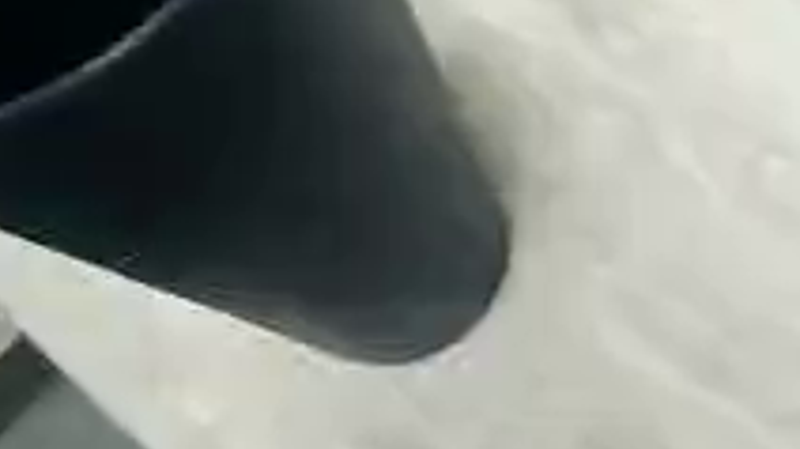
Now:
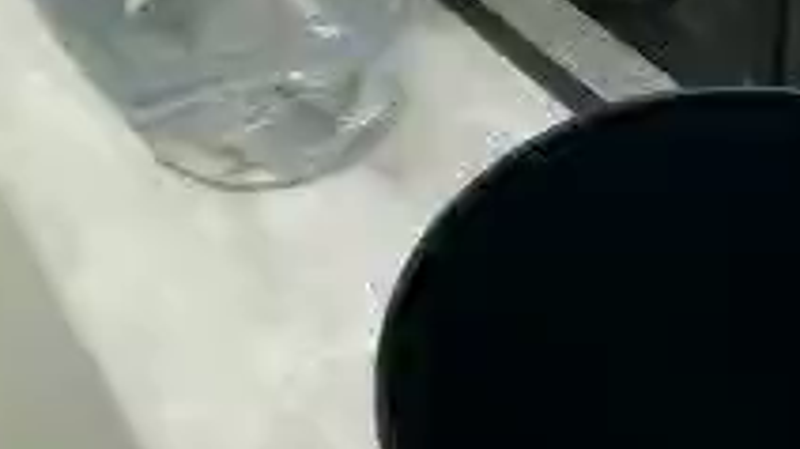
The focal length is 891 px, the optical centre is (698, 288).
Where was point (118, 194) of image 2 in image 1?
out of view
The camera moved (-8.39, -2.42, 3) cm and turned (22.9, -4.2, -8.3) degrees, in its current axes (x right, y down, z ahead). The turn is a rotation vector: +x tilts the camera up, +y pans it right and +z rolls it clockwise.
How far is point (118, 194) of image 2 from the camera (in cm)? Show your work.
Match in image 1: out of view, so can't triangulate
Estimated depth ~ 35.1 cm
